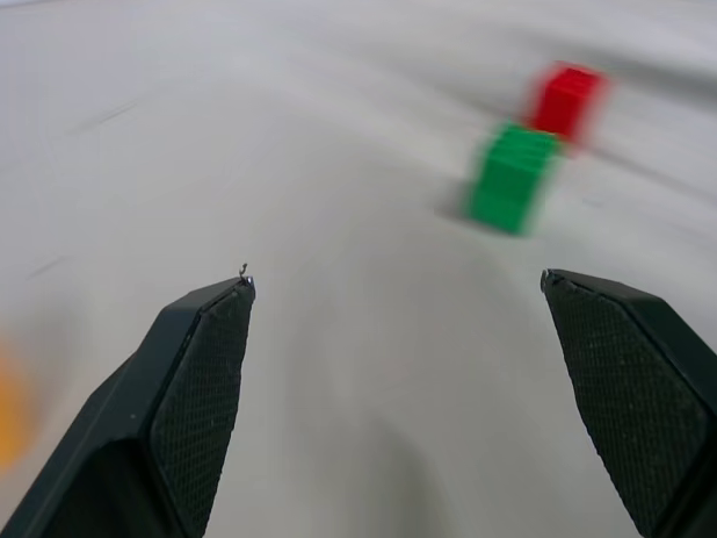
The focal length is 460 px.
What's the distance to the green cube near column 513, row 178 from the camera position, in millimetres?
209 millimeters.

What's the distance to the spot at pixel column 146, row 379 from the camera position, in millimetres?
62 millimeters.

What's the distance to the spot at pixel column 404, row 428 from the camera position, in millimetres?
143 millimeters.

